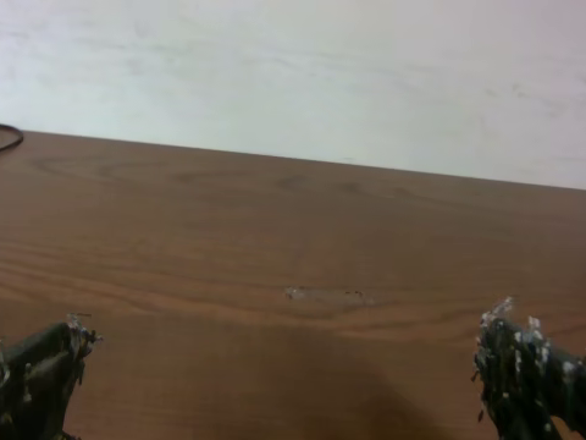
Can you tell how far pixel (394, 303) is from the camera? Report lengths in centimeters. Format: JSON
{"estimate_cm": 36.2}
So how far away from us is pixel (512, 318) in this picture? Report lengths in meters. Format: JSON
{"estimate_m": 0.363}
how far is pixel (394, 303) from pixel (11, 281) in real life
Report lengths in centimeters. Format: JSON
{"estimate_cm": 33.6}
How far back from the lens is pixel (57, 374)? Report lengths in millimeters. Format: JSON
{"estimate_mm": 79}
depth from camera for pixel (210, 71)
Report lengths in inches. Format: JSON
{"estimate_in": 21.7}
